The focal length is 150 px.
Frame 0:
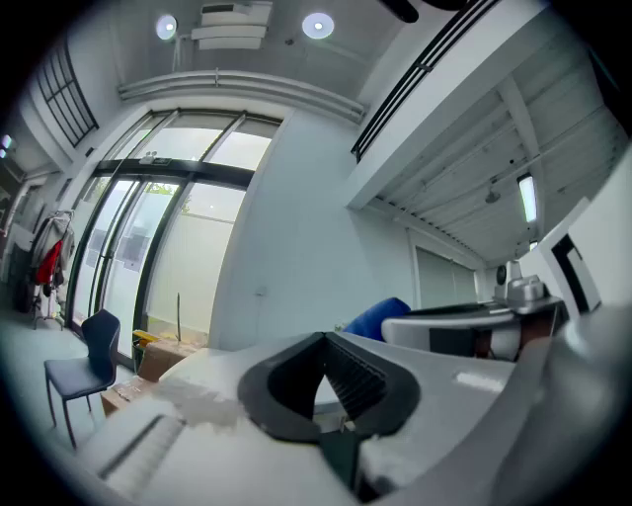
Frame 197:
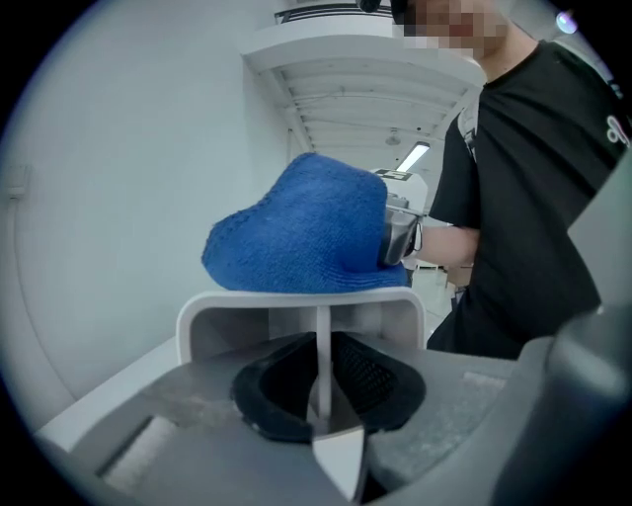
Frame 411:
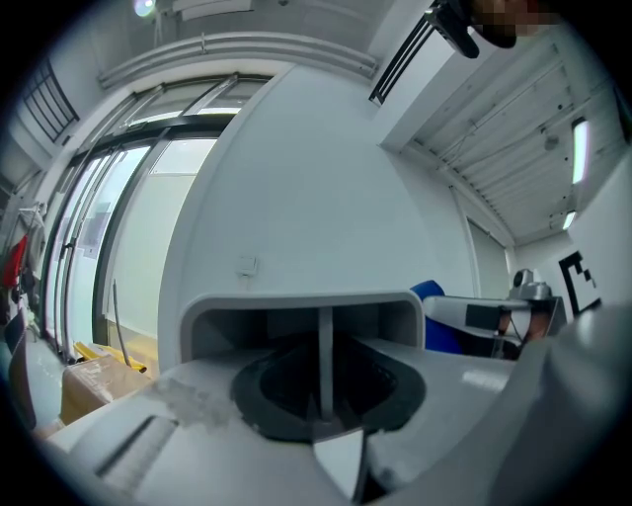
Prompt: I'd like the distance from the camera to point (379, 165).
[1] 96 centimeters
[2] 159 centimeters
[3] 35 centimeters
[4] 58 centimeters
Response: 1

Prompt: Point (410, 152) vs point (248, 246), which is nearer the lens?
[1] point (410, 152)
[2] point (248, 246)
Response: 2

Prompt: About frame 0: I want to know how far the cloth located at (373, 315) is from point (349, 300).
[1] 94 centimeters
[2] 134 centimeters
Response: 2

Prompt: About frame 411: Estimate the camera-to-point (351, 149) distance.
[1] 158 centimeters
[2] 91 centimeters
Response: 2

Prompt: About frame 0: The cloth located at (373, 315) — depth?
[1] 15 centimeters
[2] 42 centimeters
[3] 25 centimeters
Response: 1

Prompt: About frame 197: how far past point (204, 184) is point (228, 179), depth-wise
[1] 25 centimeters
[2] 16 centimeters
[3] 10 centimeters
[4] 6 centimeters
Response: 2

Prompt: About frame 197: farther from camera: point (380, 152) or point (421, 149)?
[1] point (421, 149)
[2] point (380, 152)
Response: 2

